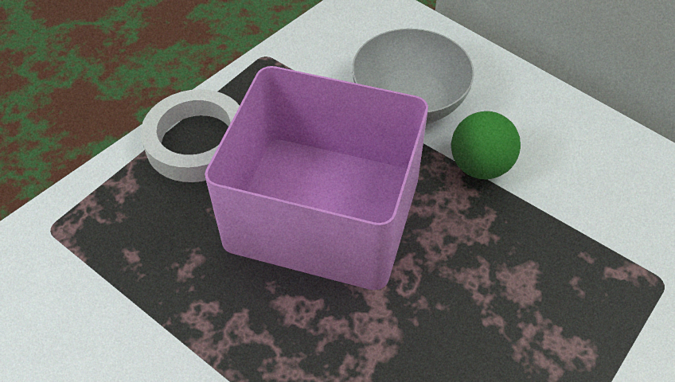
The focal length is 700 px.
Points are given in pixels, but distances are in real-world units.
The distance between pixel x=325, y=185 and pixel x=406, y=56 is 0.19 m.
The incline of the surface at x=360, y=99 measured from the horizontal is 90°.
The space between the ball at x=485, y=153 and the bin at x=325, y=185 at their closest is 0.03 m.
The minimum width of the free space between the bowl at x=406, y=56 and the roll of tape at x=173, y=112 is 0.12 m.
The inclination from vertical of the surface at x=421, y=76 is 90°.
